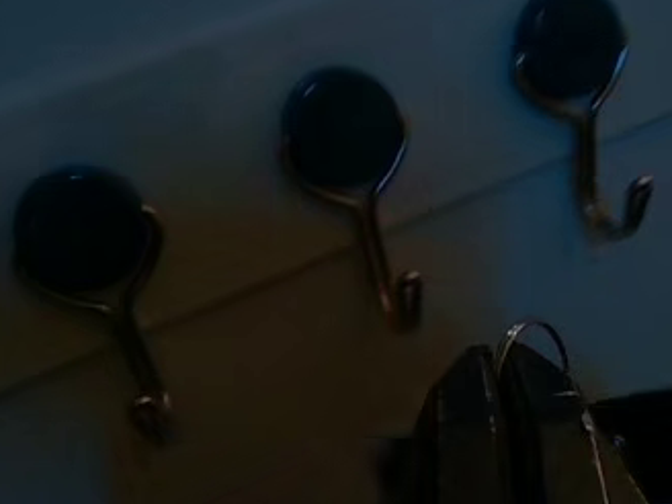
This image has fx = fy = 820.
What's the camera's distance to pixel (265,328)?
12.3cm.
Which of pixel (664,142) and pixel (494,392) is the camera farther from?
Probably pixel (664,142).
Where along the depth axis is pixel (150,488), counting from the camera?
Roughly 12.2cm from the viewpoint.
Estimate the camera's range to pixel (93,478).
Approximately 12.2cm.
